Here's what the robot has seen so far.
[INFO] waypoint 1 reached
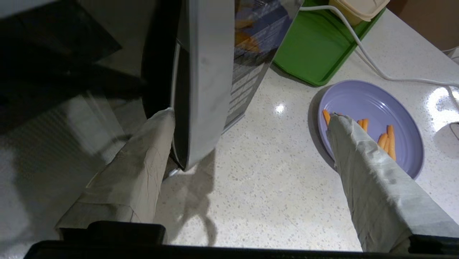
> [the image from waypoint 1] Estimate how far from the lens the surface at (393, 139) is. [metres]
roughly 0.399 m
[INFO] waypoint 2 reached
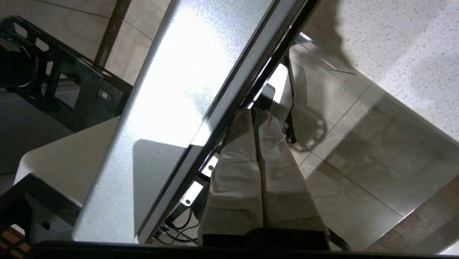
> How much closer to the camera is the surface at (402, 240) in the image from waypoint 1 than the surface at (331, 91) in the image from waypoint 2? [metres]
1.042 m
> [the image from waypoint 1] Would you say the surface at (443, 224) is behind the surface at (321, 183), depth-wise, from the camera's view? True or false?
false
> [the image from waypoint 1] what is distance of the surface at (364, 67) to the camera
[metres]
roughly 0.466 m
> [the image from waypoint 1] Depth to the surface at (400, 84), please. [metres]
roughly 0.470 m
